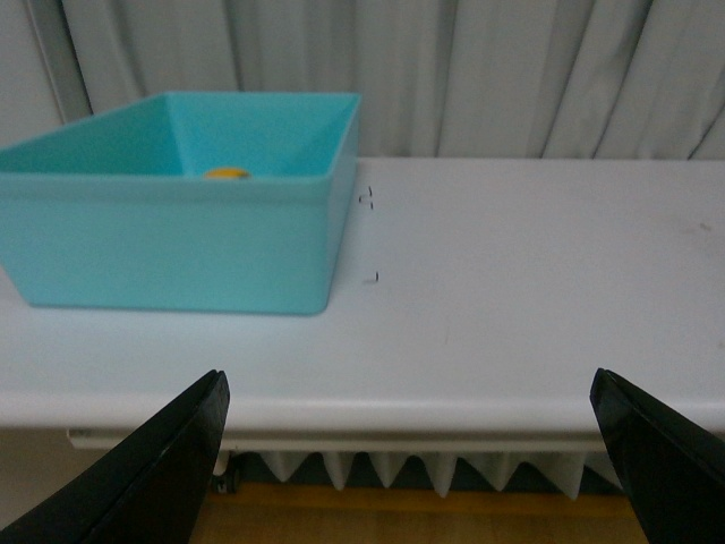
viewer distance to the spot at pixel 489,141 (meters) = 0.61
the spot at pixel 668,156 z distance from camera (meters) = 0.65
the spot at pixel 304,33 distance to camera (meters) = 0.55
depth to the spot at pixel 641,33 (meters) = 0.54
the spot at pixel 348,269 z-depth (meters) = 0.42
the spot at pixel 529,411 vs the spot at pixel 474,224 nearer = spot at pixel 529,411
